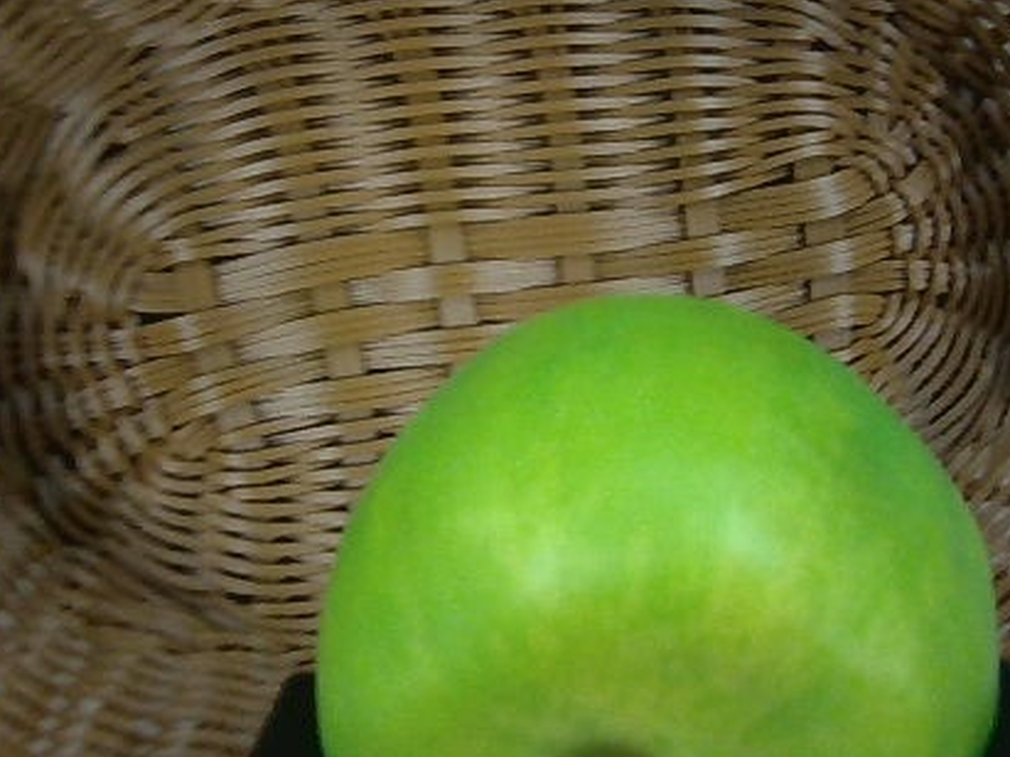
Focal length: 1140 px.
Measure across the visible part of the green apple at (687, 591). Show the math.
Real span ≈ 8.0 cm
Edge pixels: (330, 591), (991, 591)
Span in pixels = 991 - 330 = 661 px
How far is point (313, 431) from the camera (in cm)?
28.7
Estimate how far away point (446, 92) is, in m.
0.29
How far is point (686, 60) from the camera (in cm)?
29.9
